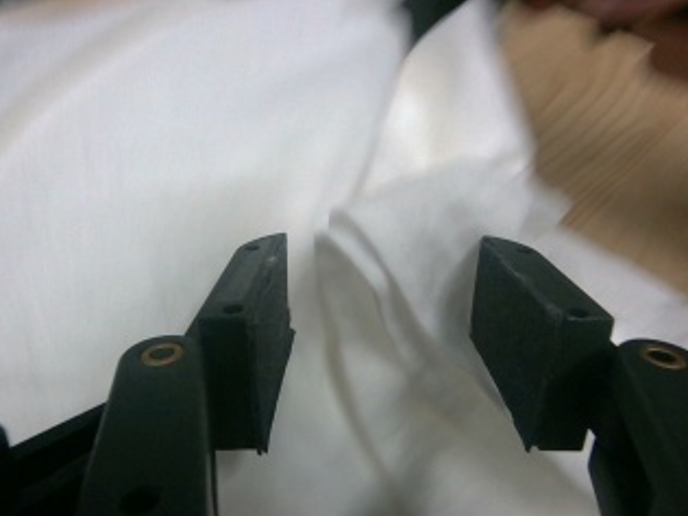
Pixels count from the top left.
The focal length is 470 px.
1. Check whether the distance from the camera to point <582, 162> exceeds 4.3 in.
yep
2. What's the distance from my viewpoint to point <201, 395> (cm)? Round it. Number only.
6
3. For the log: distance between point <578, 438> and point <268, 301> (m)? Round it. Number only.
0.06
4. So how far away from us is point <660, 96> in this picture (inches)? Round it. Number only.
12
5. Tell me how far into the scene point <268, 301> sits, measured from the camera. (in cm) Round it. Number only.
9
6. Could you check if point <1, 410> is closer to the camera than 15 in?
yep
